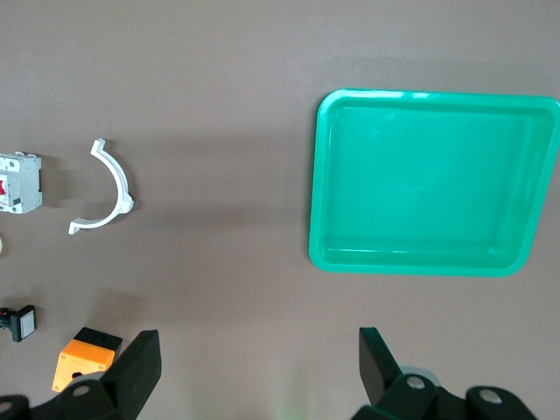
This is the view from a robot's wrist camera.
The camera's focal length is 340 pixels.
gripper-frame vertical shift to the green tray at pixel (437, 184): up: 6.1 centimeters
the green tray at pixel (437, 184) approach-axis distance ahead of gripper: 34.3 centimeters
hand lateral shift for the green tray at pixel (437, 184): right: 24.4 centimeters
